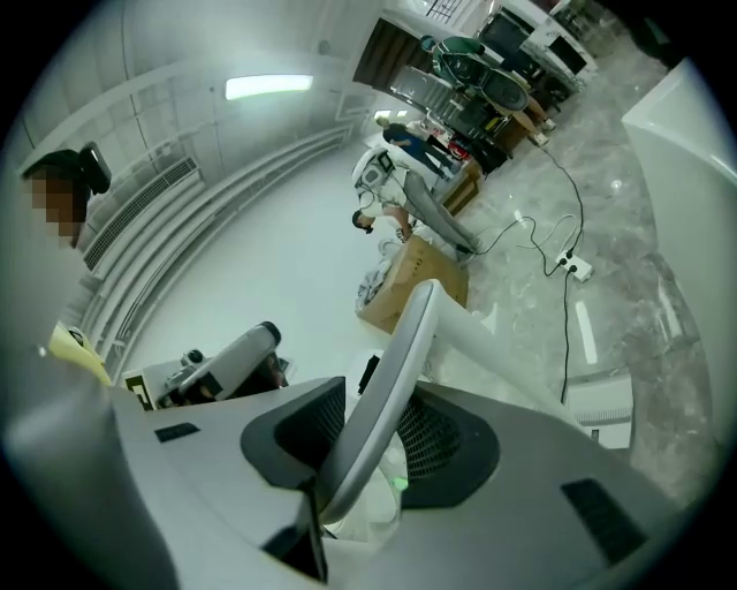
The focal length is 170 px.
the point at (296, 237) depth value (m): 1.852
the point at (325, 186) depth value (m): 2.308
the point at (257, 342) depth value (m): 0.127
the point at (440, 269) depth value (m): 1.266
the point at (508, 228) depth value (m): 1.177
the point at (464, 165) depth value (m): 2.142
